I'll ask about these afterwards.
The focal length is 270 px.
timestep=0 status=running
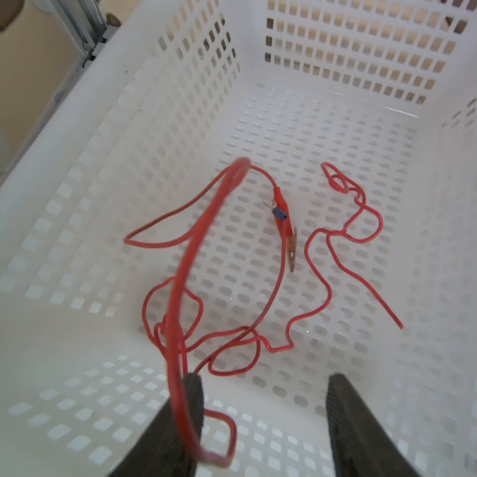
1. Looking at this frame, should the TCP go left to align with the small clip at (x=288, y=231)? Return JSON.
{"answer": false}
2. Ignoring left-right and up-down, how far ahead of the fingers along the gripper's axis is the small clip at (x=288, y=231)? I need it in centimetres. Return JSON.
{"answer_cm": 14.1}
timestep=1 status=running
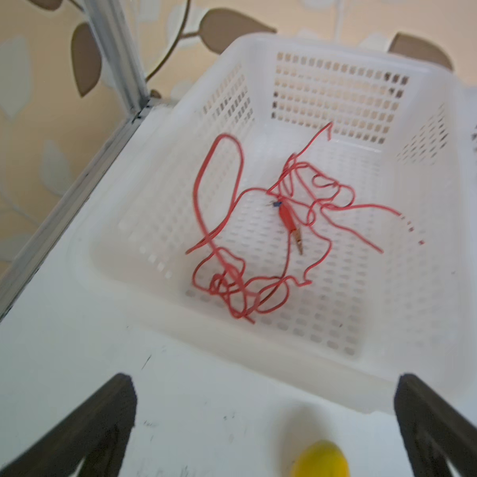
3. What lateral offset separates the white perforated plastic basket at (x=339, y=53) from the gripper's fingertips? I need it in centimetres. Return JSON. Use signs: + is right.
{"right_cm": 9.3}
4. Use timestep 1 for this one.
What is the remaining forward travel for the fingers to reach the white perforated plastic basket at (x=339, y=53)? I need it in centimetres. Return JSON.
{"answer_cm": 31.6}
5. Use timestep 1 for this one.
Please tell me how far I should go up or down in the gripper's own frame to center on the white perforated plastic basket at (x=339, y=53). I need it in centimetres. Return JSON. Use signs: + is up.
{"up_cm": 12.9}
